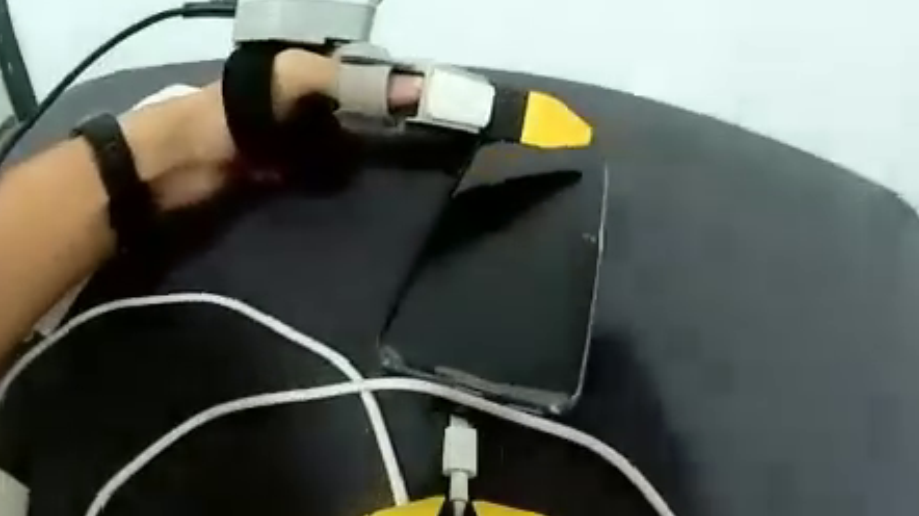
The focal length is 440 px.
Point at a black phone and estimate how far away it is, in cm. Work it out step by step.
Position in the image: (500, 279)
Endpoints: (429, 243), (595, 291)
Apparent size = √((595 - 429)² + (291 - 243)²) = 173 px
Real size ≈ 7.4 cm
Depth = focal length · real size / apparent size = 440 · 7.4 / 173 = 18.8 cm
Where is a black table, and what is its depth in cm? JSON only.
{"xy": [803, 358], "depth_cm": 16.2}
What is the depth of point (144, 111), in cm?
14.9
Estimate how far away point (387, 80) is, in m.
0.165
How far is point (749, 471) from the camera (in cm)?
12.9
